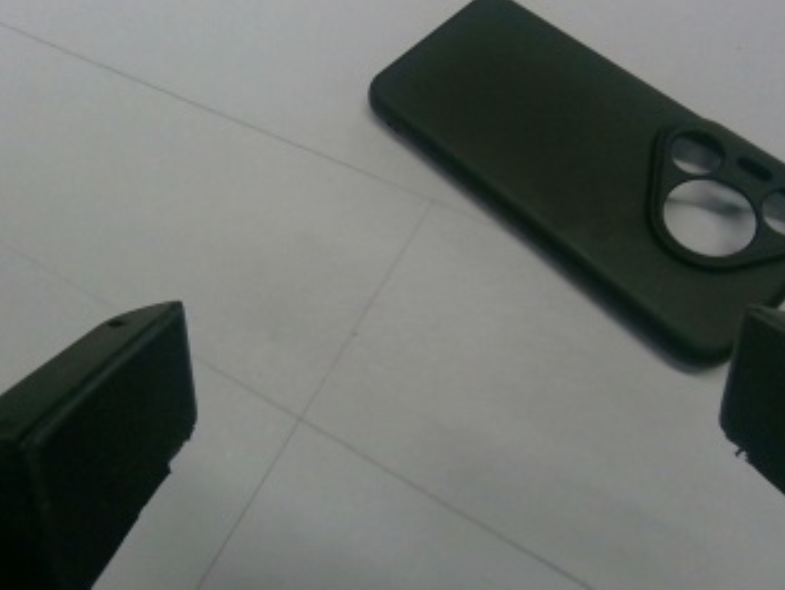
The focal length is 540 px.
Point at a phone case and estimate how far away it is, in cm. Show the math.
Location: (554, 134)
Endpoints: (443, 28), (781, 298)
Size in the image = √((781 - 443)² + (298 - 28)²) = 433 px
Actual size ≈ 16.0 cm
Depth = focal length × actual size / size in the image = 540 × 16.0 / 433 = 20.0 cm
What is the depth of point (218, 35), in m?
0.250
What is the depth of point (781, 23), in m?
0.215
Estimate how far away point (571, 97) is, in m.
0.202
